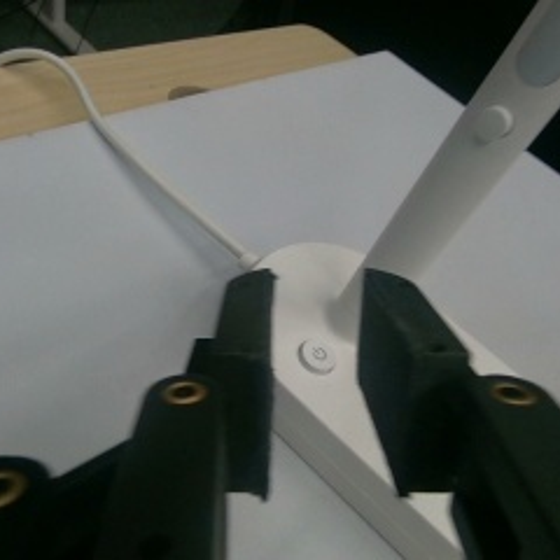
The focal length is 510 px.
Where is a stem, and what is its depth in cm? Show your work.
Pixel: (442, 199)
Opposite edges: (470, 102), (526, 148)
Apparent size = √((526 − 470)² + (148 − 102)²) = 72 px
Physical size ≈ 2.1 cm
Depth = focal length × physical size / apparent size = 510 × 2.1 / 72 = 14.9 cm
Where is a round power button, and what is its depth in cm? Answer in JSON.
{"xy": [316, 355], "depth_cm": 20.8}
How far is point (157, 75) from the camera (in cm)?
40.5
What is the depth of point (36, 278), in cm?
22.7
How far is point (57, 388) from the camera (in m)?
0.199
